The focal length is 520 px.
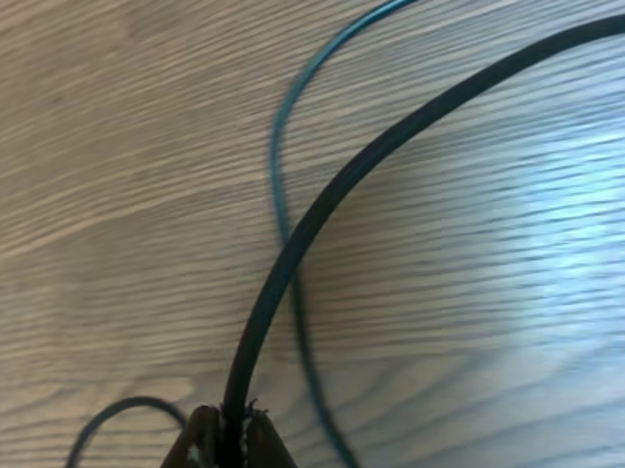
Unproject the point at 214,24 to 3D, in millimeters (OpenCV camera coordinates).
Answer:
(-47, -99, 245)

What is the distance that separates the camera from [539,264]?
0.702 ft

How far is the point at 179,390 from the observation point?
0.836 ft

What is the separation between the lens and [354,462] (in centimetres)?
23.4

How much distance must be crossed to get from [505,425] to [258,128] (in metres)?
0.164

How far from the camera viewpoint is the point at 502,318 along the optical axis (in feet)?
0.714

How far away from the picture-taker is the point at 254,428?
8.1 cm

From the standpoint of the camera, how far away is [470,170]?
0.720 feet

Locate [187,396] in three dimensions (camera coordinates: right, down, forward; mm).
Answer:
(-63, 83, 254)

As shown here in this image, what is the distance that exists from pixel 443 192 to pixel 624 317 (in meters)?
0.079

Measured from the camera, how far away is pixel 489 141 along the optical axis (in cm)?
21.7

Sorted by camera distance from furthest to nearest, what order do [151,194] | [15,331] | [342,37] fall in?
[15,331] > [151,194] > [342,37]

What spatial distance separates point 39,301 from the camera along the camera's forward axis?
10.90 inches

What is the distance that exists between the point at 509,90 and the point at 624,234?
0.223ft

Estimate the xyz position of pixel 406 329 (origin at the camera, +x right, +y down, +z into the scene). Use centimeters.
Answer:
(3.9, 4.1, 22.7)

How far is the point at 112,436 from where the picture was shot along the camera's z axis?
0.873 ft

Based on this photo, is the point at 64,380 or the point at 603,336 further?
the point at 64,380

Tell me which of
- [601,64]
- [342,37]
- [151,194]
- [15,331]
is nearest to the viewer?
[601,64]

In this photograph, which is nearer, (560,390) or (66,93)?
(560,390)

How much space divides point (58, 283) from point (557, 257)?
0.243 metres

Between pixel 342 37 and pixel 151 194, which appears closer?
pixel 342 37

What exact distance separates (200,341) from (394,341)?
0.093 m

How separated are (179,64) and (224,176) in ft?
0.198
